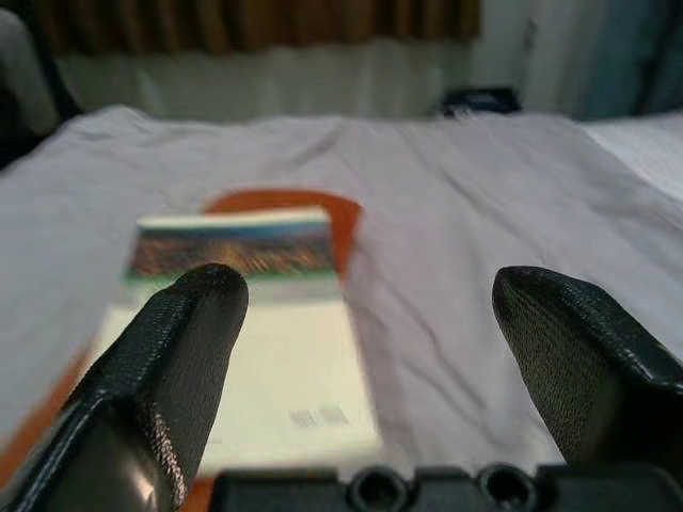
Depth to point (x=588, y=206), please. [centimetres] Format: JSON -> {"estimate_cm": 74.8}
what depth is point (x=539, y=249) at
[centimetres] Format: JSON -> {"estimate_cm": 63.9}
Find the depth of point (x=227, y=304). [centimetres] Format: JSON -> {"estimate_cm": 9.3}
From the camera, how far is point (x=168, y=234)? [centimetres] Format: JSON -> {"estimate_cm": 45.9}
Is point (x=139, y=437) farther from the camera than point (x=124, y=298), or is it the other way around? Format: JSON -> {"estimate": "point (x=124, y=298)"}
